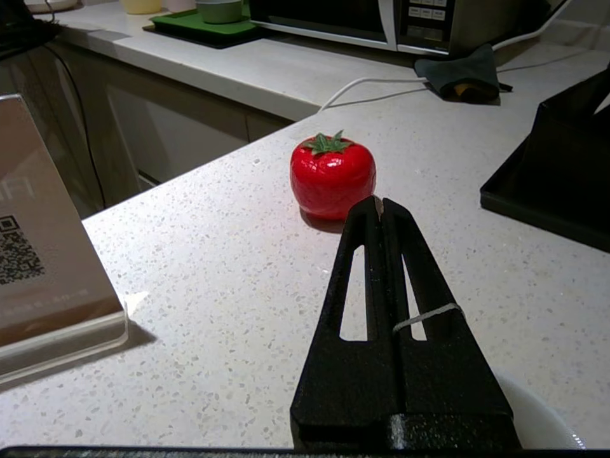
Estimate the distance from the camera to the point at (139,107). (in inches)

40.8 inches.

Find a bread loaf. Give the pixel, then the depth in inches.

Bread loaf not found.

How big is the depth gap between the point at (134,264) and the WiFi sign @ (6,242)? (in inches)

4.2 inches.

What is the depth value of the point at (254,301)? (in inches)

12.0 inches.

